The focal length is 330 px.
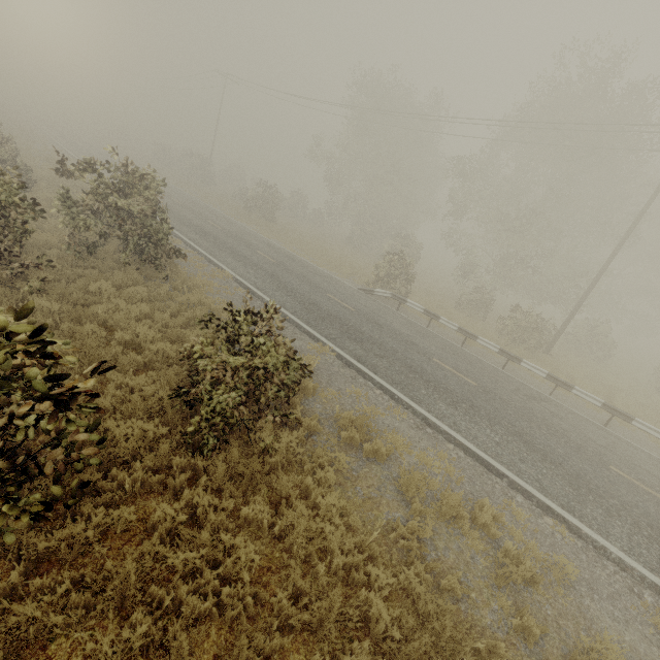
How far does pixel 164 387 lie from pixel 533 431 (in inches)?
398

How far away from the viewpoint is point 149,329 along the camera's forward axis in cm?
862

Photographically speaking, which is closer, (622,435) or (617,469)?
(617,469)

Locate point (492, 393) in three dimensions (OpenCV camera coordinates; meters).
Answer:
(5.61, 2.19, 11.39)

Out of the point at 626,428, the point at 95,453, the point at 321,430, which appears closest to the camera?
the point at 95,453

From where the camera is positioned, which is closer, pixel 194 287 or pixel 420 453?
pixel 420 453

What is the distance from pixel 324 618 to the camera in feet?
13.3

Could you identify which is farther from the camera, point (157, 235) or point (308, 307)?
point (308, 307)

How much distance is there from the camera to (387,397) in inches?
369

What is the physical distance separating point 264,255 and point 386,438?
13706mm

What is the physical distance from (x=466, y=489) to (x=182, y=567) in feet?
18.5

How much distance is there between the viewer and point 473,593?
16.6 ft

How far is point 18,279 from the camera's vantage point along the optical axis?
324 inches

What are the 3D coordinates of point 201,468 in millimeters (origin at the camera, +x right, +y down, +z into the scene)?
(-2076, 2243, 5336)

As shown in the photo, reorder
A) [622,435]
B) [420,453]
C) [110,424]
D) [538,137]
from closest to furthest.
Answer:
[110,424]
[420,453]
[622,435]
[538,137]

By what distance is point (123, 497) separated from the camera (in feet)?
15.4

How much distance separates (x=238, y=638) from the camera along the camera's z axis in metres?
3.58

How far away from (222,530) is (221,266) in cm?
1227

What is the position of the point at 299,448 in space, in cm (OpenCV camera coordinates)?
(-57, 220, 614)

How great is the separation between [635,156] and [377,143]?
1846 cm

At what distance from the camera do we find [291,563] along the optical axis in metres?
4.34
